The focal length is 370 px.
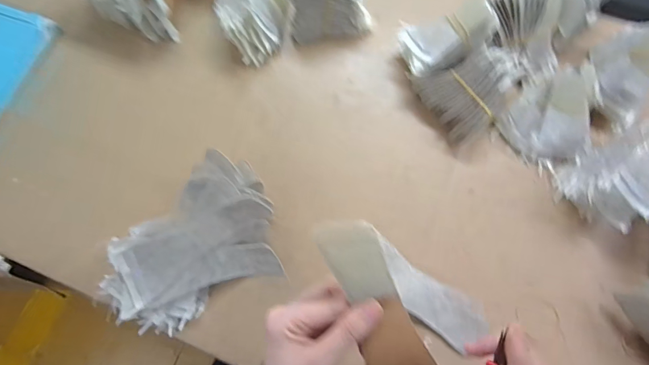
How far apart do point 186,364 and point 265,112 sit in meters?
0.924

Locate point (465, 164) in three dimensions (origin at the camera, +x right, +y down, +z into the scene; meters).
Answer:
(0.174, -0.022, 0.449)

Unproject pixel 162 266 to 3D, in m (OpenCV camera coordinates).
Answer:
(-0.164, 0.085, 0.383)

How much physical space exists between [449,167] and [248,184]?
0.242 meters

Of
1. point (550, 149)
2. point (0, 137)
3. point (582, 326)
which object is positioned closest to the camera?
point (582, 326)

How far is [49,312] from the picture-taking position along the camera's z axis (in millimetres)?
1126

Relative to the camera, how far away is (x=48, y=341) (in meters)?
1.107

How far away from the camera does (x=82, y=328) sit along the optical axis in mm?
1118

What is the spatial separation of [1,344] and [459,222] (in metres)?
1.328

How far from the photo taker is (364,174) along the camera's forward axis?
1.492ft

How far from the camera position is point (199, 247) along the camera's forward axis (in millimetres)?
389

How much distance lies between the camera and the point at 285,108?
48.4cm

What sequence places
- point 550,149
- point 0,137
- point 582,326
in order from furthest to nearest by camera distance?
1. point 0,137
2. point 550,149
3. point 582,326

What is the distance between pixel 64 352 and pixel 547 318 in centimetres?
126.3

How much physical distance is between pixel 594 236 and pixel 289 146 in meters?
0.375

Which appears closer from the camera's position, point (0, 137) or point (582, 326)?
point (582, 326)

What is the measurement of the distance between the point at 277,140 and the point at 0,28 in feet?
1.292

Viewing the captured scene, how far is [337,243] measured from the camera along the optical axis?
25.0 centimetres

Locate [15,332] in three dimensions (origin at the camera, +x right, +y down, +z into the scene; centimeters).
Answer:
(-89.0, 43.0, 110.2)

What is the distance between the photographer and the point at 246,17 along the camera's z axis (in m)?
0.461

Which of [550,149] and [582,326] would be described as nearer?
[582,326]

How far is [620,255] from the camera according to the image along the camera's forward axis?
1.363ft

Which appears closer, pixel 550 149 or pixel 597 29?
pixel 550 149
